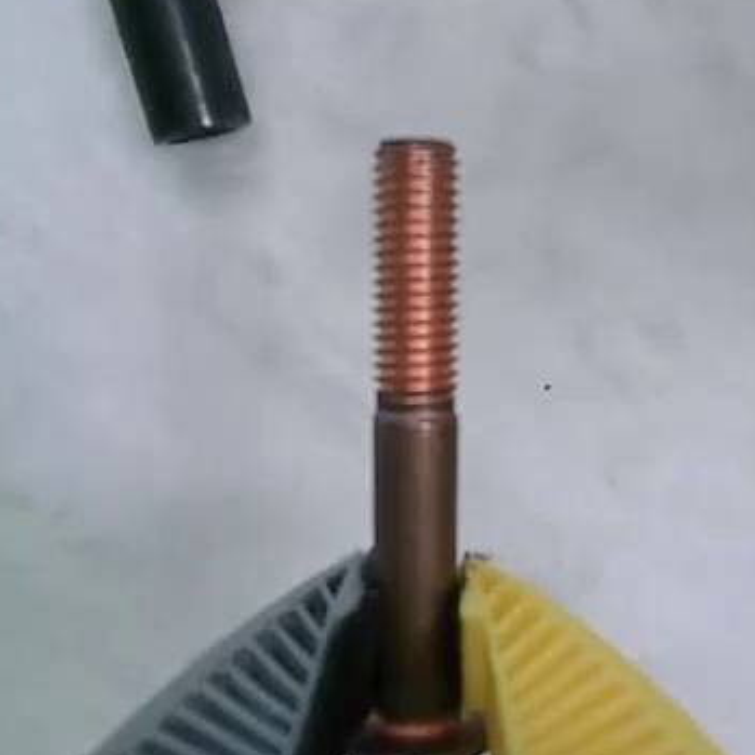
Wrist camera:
What's the real length of the copper threaded shank located at (x=414, y=195), longest dimension?

3cm

How far off is the copper threaded shank located at (x=414, y=195) from whoever took this picture?
A. 51cm
B. 11cm
C. 24cm

B

